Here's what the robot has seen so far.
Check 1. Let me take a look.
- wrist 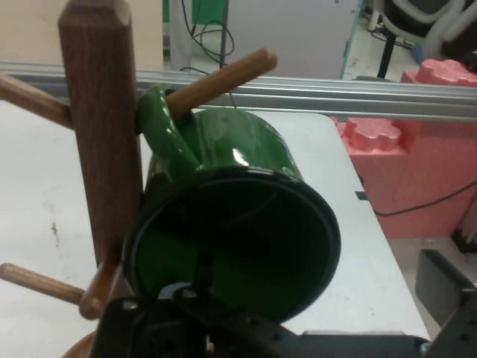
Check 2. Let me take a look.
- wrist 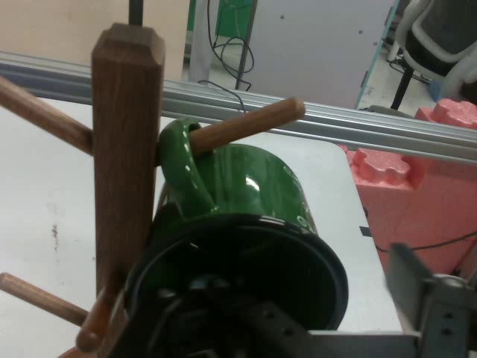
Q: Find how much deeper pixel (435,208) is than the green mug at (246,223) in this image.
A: 39.0 inches.
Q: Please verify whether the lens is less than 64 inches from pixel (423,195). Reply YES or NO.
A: YES.
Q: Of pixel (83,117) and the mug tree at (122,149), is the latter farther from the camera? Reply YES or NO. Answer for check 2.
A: NO.
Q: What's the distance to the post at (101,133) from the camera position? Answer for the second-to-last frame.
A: 6.9 inches.
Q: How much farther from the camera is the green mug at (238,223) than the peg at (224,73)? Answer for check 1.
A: 3.0 inches.
